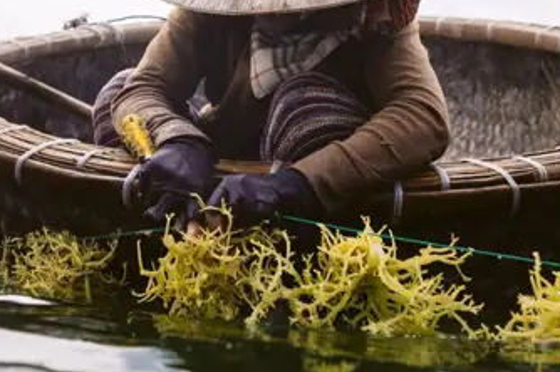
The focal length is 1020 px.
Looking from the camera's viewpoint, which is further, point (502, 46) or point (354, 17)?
point (502, 46)

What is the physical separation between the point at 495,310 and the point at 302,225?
0.62 meters

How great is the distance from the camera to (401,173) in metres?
2.70

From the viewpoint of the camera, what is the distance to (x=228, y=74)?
11.1 ft

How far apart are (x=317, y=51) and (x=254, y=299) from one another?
0.82 meters

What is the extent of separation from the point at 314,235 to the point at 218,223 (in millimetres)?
259

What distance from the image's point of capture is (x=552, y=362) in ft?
6.38

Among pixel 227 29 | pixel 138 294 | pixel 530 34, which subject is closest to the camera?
pixel 138 294

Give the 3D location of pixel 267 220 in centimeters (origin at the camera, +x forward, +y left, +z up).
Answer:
(252, 3, -8)

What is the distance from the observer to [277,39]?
2982 mm

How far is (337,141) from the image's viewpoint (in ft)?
8.99

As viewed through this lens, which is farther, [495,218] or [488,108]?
[488,108]

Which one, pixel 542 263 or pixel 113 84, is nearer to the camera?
pixel 542 263

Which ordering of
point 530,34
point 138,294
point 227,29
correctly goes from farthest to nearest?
point 530,34, point 227,29, point 138,294

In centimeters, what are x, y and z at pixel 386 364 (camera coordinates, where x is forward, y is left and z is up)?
(184, -19, -32)

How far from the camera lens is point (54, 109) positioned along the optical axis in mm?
4953

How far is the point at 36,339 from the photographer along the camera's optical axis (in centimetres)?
190

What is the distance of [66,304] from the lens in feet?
8.38

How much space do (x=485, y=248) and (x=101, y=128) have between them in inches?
57.3

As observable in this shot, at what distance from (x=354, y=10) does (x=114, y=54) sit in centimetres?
277

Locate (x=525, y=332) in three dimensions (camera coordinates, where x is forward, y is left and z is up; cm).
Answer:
(216, -51, -31)

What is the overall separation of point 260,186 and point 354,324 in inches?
16.7

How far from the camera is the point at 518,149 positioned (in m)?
5.52
